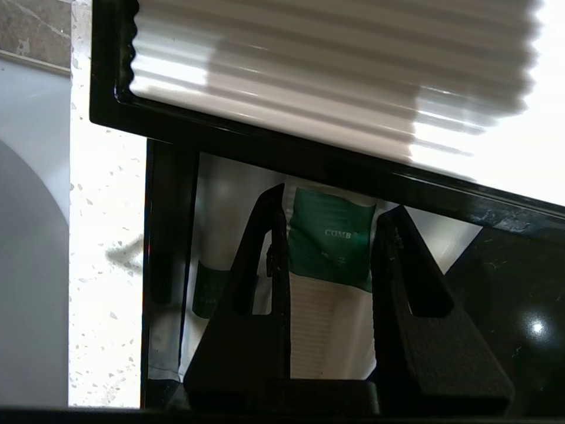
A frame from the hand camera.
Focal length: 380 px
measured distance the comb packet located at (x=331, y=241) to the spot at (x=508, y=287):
80 mm.
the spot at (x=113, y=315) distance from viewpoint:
210 mm.
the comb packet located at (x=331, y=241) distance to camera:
122 mm.
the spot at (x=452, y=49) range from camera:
80 mm.
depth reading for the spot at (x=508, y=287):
146 mm.
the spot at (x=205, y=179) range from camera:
149 mm.
